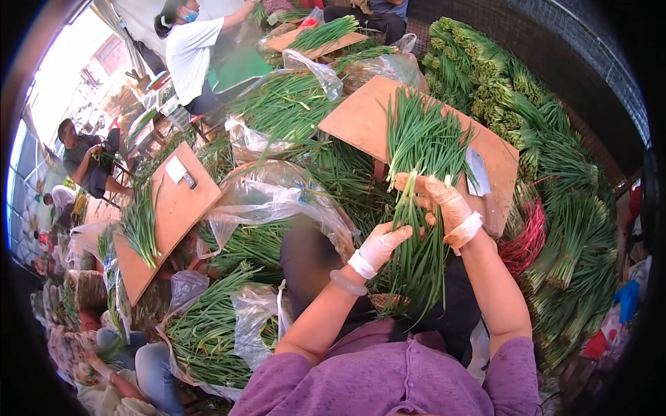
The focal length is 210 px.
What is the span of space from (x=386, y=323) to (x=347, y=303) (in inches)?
4.70

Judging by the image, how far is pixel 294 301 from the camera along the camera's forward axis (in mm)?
491

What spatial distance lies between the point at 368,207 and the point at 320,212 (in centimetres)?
23.7

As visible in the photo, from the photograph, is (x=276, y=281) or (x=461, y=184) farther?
(x=276, y=281)

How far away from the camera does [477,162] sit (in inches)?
21.88

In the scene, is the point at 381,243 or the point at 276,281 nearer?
the point at 381,243

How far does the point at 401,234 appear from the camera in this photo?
33.3 centimetres

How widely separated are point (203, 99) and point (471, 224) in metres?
1.30

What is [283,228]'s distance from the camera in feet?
2.30

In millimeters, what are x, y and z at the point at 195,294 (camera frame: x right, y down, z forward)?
(-493, 332, 594)

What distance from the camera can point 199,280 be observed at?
617mm

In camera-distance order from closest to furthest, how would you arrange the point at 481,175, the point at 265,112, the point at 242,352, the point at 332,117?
the point at 242,352, the point at 481,175, the point at 332,117, the point at 265,112

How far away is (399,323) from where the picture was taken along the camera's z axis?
373 mm

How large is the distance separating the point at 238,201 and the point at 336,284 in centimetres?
52.1

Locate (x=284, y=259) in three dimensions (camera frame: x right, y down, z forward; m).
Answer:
(-0.127, 0.147, 0.527)

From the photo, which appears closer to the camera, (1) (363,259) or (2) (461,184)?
(1) (363,259)

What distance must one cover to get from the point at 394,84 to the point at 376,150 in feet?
1.20

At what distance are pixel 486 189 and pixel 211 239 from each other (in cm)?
99.2

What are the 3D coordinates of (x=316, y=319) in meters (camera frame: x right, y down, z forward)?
(-0.028, 0.195, 0.316)

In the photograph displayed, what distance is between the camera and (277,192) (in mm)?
637

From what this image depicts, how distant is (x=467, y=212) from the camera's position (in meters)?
0.27

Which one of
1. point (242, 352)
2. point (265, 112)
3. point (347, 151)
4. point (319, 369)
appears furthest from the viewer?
point (347, 151)

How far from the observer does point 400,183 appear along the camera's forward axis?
0.34m
